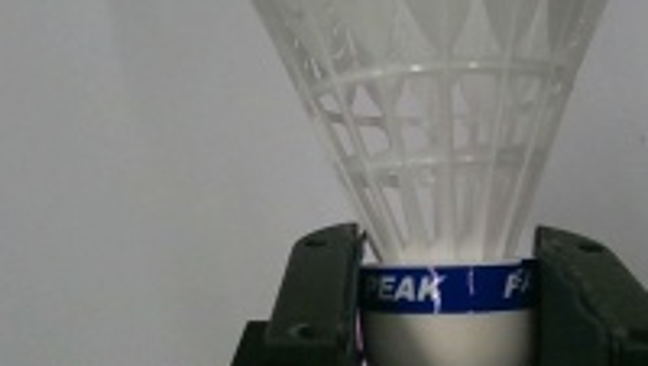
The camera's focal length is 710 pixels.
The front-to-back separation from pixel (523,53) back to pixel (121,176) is 0.187 m.
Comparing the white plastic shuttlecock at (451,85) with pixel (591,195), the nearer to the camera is the white plastic shuttlecock at (451,85).
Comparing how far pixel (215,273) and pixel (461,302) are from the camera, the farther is pixel (215,273).
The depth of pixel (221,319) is 0.240 m.
